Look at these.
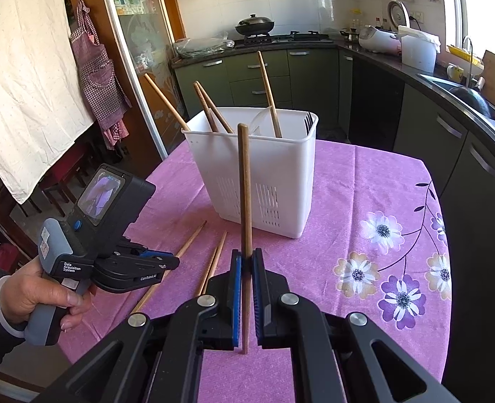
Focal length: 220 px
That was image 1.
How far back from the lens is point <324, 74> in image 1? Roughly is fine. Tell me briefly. Point <324, 74> in image 1 is at a depth of 143 cm.
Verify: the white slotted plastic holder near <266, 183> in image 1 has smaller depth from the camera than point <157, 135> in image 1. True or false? true
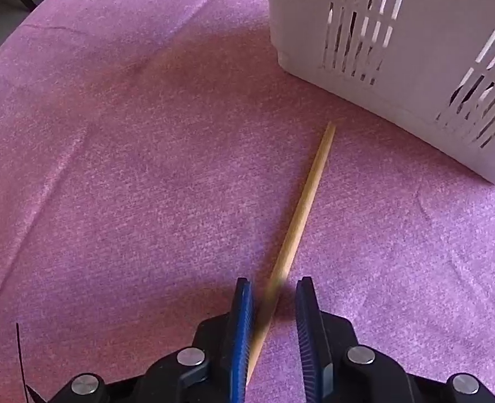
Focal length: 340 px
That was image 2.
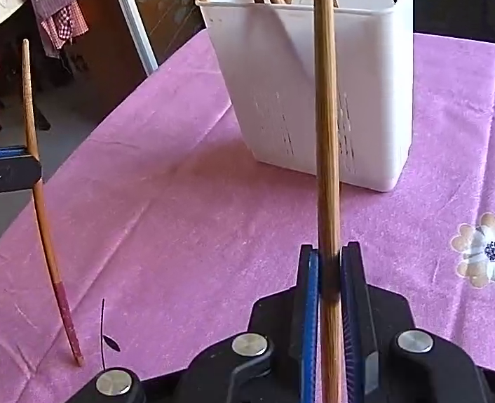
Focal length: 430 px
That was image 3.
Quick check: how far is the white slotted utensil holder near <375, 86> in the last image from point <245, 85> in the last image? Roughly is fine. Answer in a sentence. The 3D distance between the white slotted utensil holder near <375, 86> in the last image and point <245, 85> in the last image comes to 10 cm.
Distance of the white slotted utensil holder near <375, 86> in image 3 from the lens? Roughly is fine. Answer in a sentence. The range from the camera to the white slotted utensil holder near <375, 86> in image 3 is 25 cm.
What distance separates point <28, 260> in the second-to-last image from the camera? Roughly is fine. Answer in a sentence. Looking through the camera, point <28, 260> in the second-to-last image is about 14 cm away.
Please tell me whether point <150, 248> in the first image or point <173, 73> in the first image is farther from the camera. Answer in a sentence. Comparing point <173, 73> in the first image and point <150, 248> in the first image, the more distant object is point <173, 73> in the first image.
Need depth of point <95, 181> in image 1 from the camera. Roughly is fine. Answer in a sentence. Along the camera's viewing axis, point <95, 181> in image 1 is 19 cm out.
